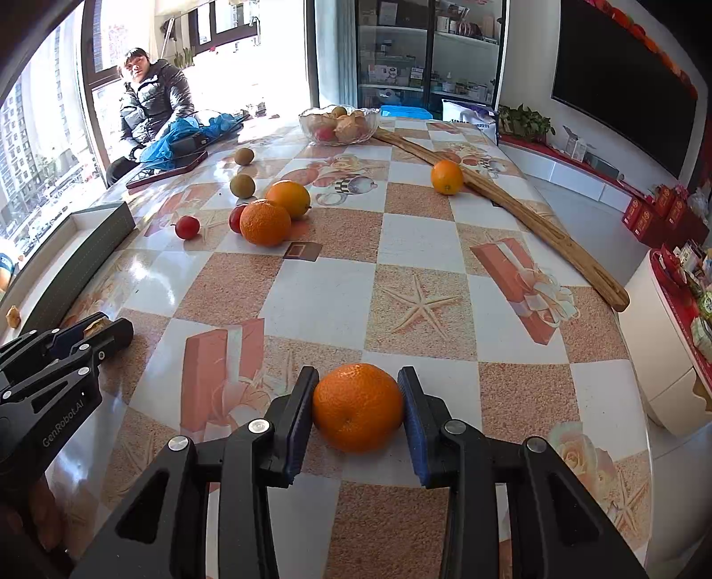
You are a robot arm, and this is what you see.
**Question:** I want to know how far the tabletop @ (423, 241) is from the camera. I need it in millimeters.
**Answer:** 200 mm

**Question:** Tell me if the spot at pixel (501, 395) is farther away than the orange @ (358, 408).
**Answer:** Yes

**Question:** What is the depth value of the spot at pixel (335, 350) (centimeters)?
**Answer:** 14.0 cm

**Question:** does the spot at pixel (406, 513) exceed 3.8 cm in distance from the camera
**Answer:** Yes

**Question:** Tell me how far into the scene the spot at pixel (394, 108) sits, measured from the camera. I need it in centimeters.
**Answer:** 121.2 cm

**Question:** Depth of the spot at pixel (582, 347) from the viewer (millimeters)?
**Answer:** 133 mm

